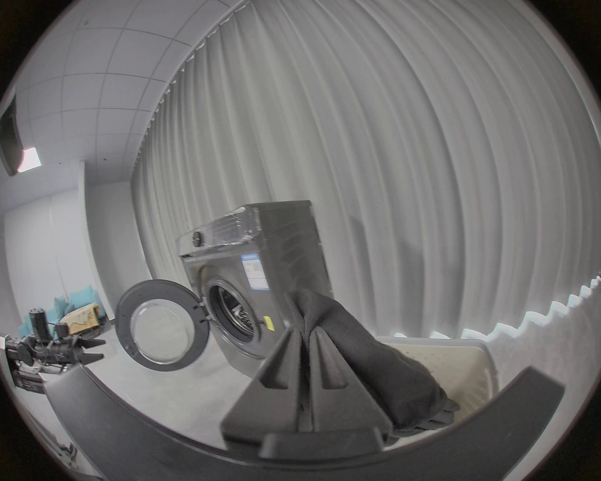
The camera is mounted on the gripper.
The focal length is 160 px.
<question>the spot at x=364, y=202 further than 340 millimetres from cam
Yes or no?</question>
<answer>yes</answer>
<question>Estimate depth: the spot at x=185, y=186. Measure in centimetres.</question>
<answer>122.9 centimetres</answer>
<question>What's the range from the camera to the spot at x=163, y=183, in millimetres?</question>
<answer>1526 millimetres</answer>
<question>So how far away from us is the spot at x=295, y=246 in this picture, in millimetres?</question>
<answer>572 millimetres</answer>
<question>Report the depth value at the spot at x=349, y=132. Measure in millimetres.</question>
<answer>593 millimetres</answer>
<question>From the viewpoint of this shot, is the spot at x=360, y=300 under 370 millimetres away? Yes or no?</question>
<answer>no</answer>
